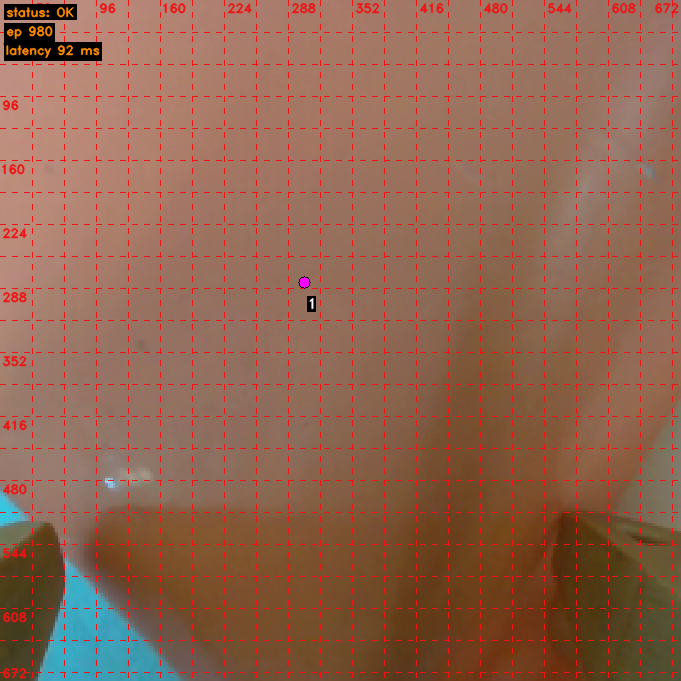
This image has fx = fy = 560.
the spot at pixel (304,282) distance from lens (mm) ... 90
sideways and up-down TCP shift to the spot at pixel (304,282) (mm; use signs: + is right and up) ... 0, 40
